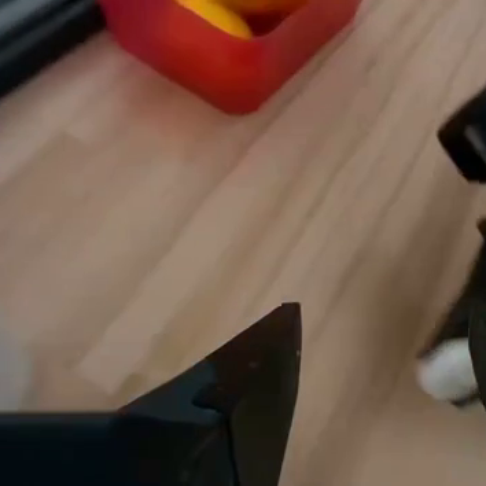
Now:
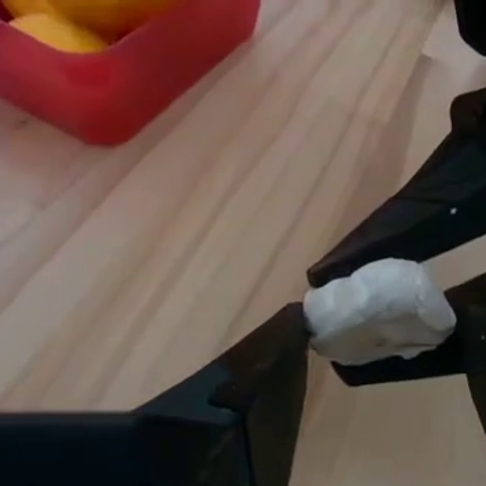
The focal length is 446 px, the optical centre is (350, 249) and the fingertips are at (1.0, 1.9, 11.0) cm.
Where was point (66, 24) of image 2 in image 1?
[221, 7]
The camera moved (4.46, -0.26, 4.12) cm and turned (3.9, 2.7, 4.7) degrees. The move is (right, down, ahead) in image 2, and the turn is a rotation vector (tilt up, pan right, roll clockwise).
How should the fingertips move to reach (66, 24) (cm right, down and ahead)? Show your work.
Same point in image 1: (221, 7)
Lens distortion: small
Without the rotation = (221, 7) rotated by (-3.9, -2.7, -4.7) degrees = (185, 53)
Parallax in x = 185 - 66 = 119 px
Pixels from centre = 185 - 350 = -165 px
Depth = (focal length · move right - pixels from centre · move ahead) / parallax = (446 · 4.46 - (-165) · 4.12) / 119 = (1989.16 - (-679.8)) / 119 = 2668.96 / 119 = 22.4 cm
Right of the camera ≈ -14.5 cm
Down from the camera ≈ -11.5 cm
From the fingertips = (right, down, depth) - fingertips = (-14.5, -11.5, 22.4) - (1.0, 1.9, 11.0) = (-15.5, -13.4, 11.4) cm
Would the fingertips close on that exact spot? no
